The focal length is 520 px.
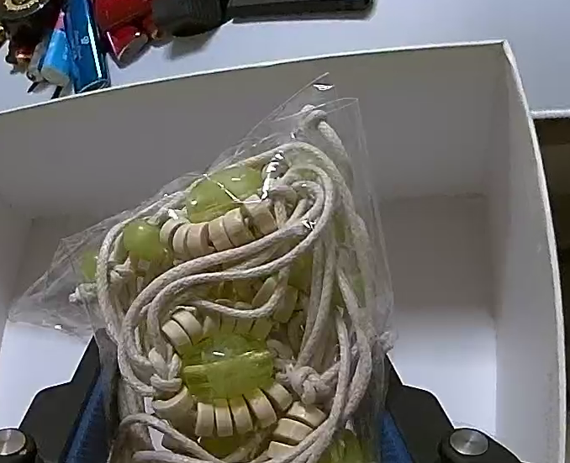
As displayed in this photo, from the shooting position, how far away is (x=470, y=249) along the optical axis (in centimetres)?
24.5

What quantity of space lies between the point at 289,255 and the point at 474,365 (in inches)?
6.36

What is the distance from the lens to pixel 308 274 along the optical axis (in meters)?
0.107

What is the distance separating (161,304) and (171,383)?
0.053ft

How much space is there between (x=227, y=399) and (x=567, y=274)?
33.7 centimetres

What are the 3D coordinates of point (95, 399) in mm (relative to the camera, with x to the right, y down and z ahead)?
(-36, 33, 91)

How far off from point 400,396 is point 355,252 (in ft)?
0.109

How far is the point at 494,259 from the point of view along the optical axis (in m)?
0.234

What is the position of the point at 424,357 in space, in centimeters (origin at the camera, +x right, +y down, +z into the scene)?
(6.6, 6.0, 23.3)

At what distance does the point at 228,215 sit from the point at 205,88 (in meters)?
0.104

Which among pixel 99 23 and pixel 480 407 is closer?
pixel 480 407

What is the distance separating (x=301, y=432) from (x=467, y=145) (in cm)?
15.9

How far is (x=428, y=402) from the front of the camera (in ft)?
0.309

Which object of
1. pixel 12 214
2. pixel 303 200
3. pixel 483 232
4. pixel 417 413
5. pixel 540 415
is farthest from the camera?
pixel 12 214

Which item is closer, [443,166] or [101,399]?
[101,399]

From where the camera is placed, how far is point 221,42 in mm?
256

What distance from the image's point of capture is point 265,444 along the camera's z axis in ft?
0.322

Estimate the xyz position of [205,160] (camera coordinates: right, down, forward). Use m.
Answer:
(-0.038, -0.034, 0.242)

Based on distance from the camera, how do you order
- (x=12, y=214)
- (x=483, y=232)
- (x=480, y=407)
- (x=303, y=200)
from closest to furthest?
(x=303, y=200) → (x=480, y=407) → (x=483, y=232) → (x=12, y=214)

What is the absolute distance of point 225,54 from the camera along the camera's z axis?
25.1 cm

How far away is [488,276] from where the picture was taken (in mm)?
238

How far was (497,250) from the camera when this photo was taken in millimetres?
227

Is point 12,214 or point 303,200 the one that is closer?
point 303,200
